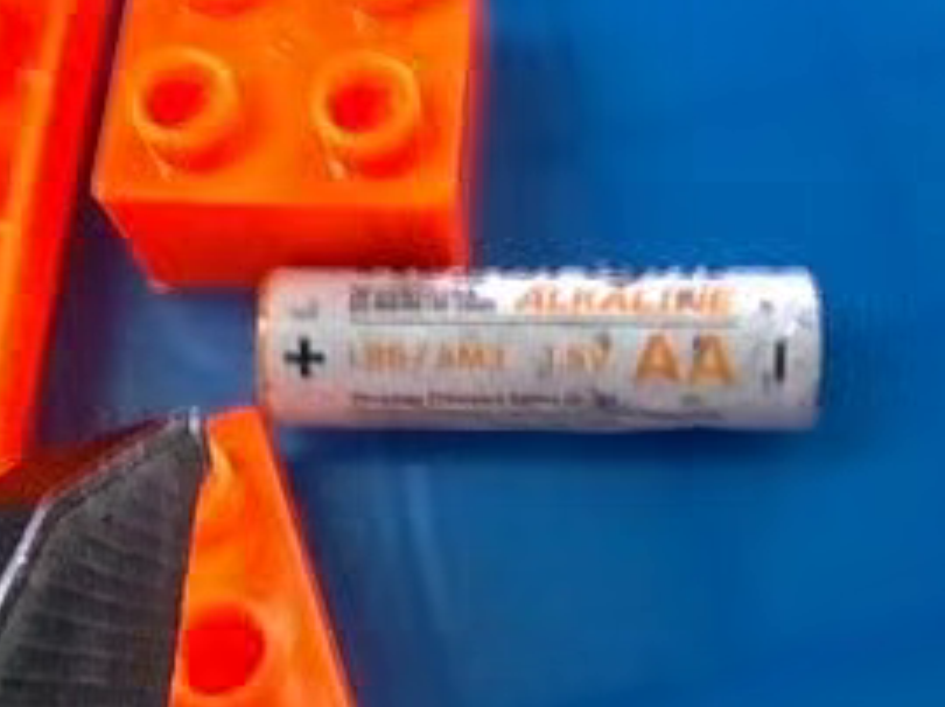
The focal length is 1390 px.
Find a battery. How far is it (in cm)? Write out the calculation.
Position in the image: (540, 351)
Edges: (257, 350), (820, 350)
Span in the image = 820 - 257 = 563 px
True span ≈ 4.9 cm
Distance = focal length · true span / span in the image = 1390 · 4.9 / 563 = 12.1 cm
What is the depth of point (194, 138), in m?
0.118
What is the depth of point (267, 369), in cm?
12.2
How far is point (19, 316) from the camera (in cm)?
12.1
